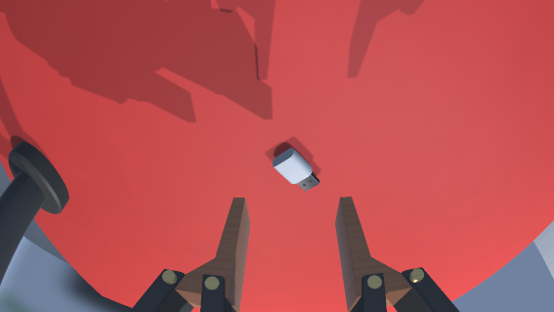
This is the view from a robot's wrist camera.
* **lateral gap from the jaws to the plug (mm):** 2 right
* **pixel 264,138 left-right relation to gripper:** left
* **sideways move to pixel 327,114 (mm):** 20 right
